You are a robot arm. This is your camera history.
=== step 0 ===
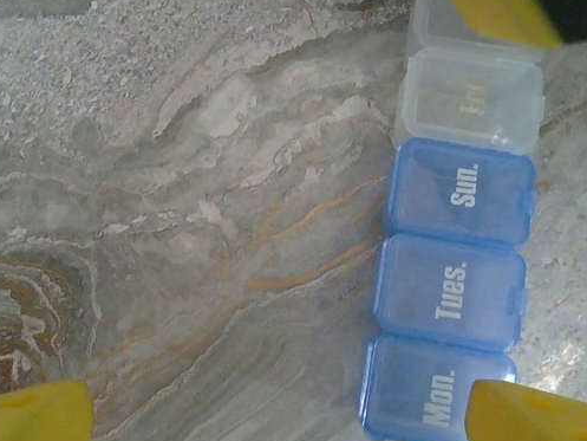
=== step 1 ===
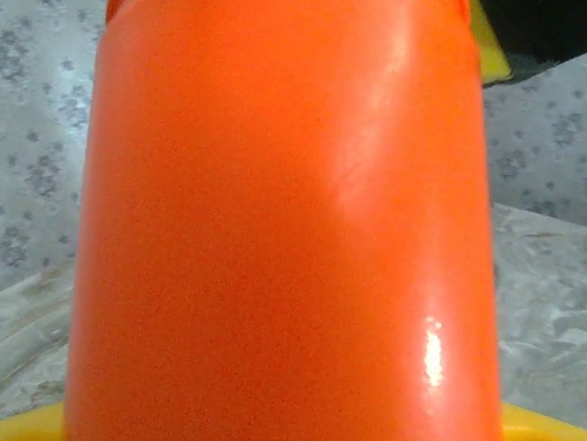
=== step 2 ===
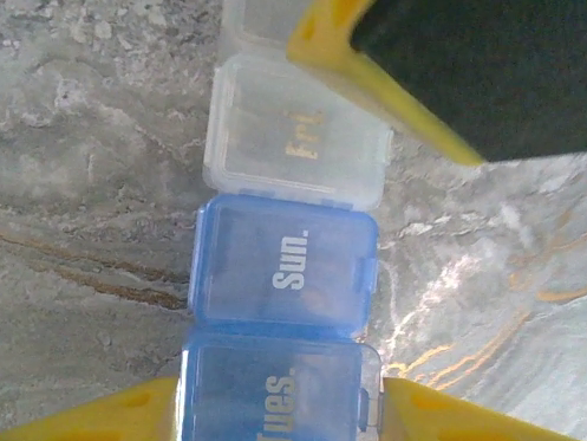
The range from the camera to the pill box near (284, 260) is 0.099 m.
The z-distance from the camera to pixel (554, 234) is 0.149 m.
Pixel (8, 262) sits 0.103 m from the camera.
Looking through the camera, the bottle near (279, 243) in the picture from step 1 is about 0.047 m away.
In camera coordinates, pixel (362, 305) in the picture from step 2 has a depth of 0.104 m.
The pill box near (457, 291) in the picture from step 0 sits 0.129 m from the camera.
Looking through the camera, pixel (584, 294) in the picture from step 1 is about 0.484 m away.
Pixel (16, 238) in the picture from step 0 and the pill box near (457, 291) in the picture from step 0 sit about 0.140 m from each other.
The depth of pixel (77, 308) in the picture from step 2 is 0.108 m.
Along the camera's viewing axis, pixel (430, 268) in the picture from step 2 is 0.136 m out.
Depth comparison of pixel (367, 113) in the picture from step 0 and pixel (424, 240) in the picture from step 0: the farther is pixel (367, 113) in the picture from step 0.
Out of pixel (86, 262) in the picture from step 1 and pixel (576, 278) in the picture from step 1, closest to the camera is pixel (86, 262) in the picture from step 1.
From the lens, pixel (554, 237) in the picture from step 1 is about 0.582 m away.
